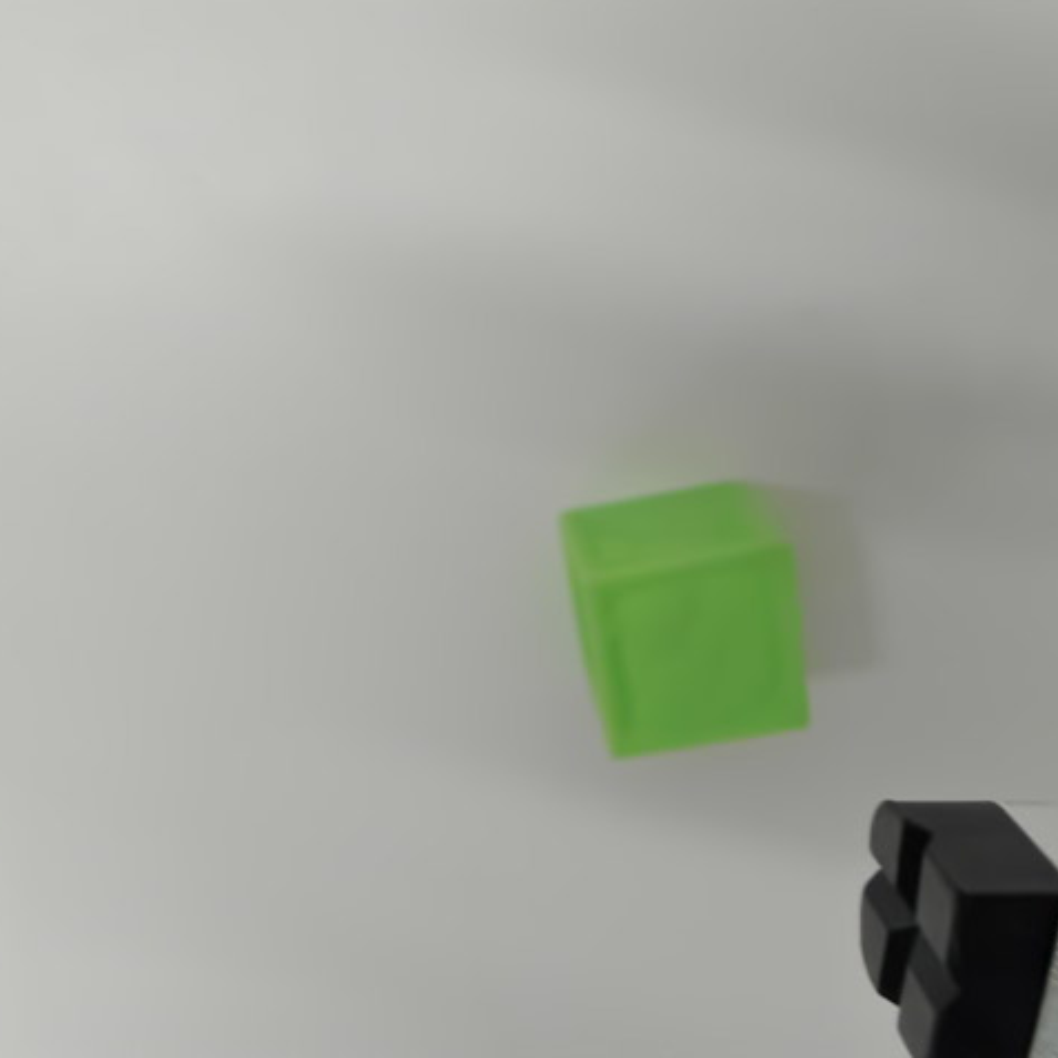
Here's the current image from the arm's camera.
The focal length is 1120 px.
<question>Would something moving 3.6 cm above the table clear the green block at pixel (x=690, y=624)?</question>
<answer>no</answer>
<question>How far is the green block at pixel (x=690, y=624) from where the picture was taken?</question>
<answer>roughly 29 cm</answer>
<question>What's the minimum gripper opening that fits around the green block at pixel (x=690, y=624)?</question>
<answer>roughly 6 cm</answer>
